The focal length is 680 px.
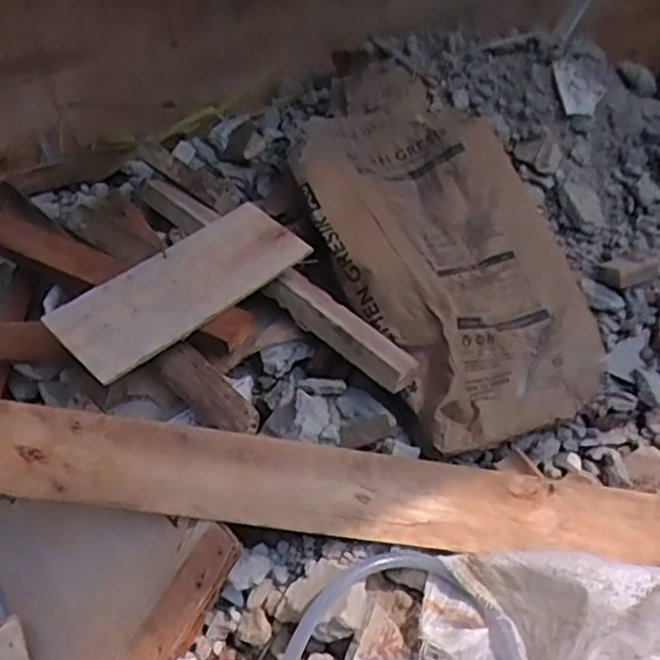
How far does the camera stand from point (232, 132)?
1.364m

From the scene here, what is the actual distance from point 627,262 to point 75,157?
3.508ft

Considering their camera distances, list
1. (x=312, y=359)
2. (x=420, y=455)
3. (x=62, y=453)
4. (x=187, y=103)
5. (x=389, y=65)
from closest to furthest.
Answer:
(x=62, y=453)
(x=420, y=455)
(x=312, y=359)
(x=389, y=65)
(x=187, y=103)

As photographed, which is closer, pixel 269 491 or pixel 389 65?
pixel 269 491

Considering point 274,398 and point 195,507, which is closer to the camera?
point 195,507

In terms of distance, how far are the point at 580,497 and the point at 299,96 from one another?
3.469ft

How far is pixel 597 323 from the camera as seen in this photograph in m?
1.162

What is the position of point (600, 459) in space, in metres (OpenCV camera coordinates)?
(0.429, 0.206, 1.075)

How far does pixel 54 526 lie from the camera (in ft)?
3.032

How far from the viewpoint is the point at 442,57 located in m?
1.319

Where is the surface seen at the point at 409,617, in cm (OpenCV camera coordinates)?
(10.3, 37.1, 87.3)

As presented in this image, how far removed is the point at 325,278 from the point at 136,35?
0.756 metres

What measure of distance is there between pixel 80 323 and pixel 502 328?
1.975ft

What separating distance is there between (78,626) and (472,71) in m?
1.137

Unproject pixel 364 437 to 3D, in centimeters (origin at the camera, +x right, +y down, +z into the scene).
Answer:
(4.8, 15.0, 95.3)

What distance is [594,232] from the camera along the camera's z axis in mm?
1229

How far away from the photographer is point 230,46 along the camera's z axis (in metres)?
1.462

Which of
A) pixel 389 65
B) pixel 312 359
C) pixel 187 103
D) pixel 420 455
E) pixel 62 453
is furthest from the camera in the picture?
pixel 187 103

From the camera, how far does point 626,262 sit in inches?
45.72

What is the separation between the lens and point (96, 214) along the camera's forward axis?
108.1 cm

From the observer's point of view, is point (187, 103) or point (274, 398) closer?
point (274, 398)

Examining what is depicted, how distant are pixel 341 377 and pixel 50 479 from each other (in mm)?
403

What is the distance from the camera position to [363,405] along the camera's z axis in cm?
98.0
